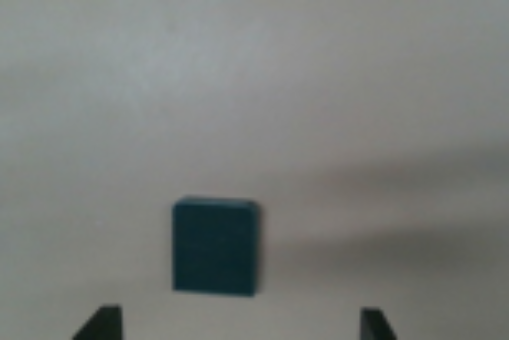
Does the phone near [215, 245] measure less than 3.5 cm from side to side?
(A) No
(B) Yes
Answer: (A)
